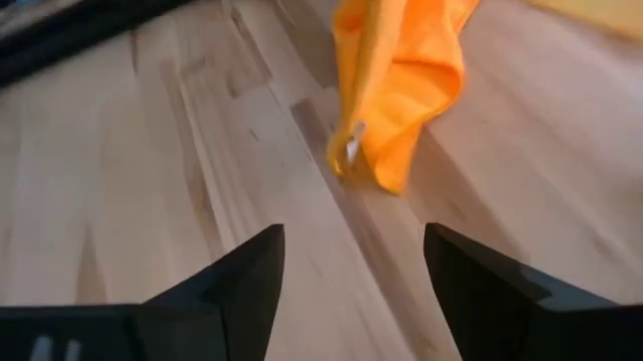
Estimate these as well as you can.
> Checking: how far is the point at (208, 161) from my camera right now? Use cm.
Approximately 26.8 cm
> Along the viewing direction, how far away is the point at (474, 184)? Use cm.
Approximately 21.9 cm
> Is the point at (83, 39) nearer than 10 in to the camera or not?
Nope
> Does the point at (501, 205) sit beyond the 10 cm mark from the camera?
Yep
